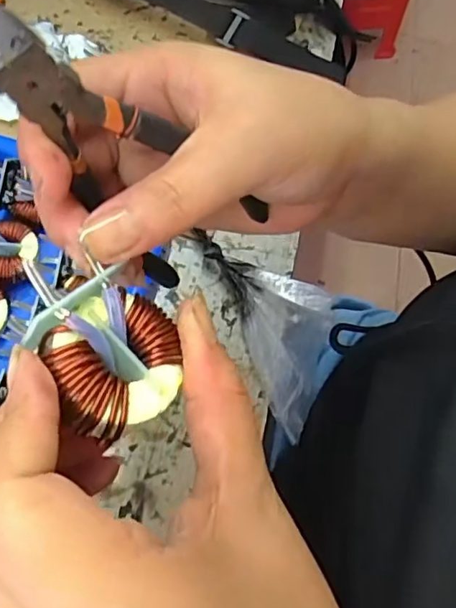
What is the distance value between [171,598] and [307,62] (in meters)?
0.427

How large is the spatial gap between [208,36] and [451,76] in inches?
55.03

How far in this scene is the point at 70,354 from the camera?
0.148 meters

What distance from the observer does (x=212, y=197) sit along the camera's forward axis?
16.0cm

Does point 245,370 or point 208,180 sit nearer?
point 208,180

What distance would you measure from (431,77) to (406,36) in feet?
0.469

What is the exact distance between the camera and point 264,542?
0.511 feet

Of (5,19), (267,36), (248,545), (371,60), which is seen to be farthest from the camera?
(371,60)

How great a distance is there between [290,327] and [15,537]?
26.2 centimetres

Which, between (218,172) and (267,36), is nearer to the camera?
(218,172)

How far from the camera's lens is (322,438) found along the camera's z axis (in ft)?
1.302

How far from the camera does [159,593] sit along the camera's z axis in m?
0.120

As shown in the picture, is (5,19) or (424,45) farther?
(424,45)

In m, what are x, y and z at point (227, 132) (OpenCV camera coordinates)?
(0.000, -0.052, 0.161)

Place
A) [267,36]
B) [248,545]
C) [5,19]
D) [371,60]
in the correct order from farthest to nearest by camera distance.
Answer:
[371,60]
[267,36]
[248,545]
[5,19]

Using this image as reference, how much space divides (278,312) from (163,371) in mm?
209

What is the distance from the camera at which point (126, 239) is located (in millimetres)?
157

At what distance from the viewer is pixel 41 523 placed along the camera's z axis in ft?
0.373

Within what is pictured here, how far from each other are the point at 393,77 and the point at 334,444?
4.691 feet

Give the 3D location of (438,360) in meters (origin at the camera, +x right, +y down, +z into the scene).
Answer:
(0.089, 0.022, 0.255)

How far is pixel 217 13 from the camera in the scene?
1.416 ft

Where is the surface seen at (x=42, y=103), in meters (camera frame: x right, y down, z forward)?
(-0.051, -0.055, 0.140)

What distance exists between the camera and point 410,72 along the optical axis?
155.5cm
